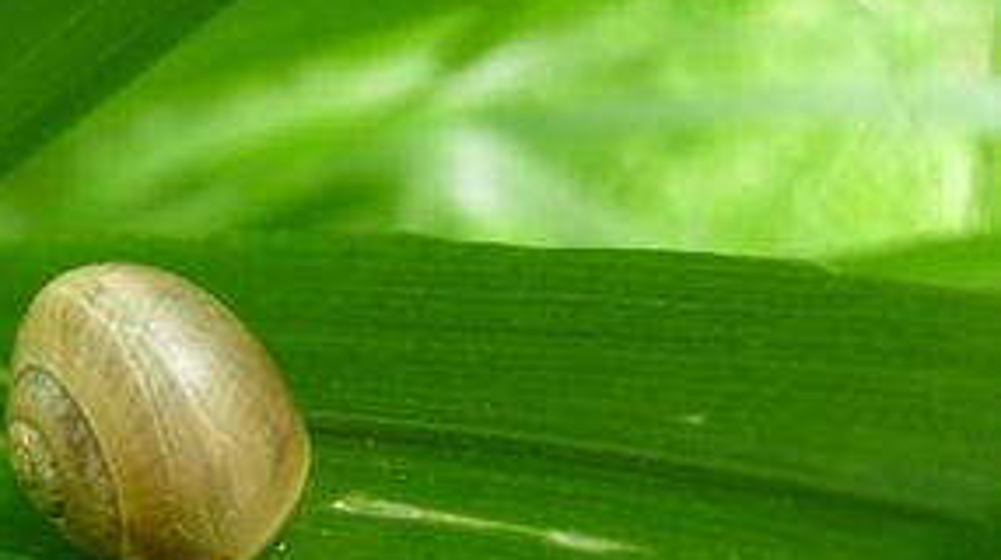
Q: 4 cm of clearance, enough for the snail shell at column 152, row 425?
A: yes
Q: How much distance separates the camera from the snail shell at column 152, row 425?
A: 15.4 cm
